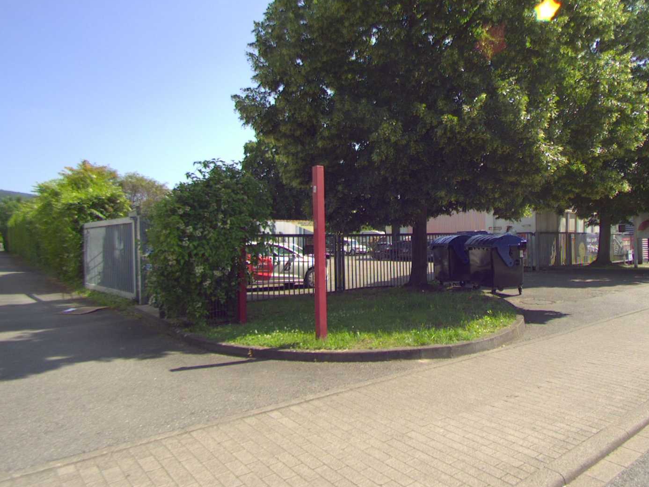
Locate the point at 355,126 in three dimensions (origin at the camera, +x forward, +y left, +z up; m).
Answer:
(8.45, -0.59, 2.06)

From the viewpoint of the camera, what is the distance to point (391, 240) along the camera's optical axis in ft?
42.5

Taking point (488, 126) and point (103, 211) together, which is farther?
point (103, 211)

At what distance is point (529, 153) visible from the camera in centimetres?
682

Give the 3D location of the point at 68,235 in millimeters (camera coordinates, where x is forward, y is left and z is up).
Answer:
(12742, 6590, 215)

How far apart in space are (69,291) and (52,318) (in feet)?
15.0

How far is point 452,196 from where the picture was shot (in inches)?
281

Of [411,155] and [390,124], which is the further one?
[411,155]

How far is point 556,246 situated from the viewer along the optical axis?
62.6ft

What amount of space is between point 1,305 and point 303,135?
689cm

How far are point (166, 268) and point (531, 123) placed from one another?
224 inches

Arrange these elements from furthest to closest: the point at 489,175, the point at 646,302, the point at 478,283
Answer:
the point at 478,283 > the point at 646,302 > the point at 489,175

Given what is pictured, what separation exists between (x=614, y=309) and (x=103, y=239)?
1095 cm

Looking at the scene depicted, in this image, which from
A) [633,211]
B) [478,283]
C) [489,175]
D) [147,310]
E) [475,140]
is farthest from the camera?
[633,211]

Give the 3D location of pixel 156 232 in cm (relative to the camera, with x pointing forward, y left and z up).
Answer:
(646, 224, 15)

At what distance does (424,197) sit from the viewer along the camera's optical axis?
8.42m

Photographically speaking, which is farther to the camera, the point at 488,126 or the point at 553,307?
the point at 553,307

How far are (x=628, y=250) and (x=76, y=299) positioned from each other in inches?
979

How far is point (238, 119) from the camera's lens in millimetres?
9756

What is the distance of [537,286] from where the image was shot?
40.3 ft

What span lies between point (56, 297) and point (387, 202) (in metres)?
8.12

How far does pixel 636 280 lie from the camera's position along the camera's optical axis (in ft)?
42.8

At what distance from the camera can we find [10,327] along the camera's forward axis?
754 cm
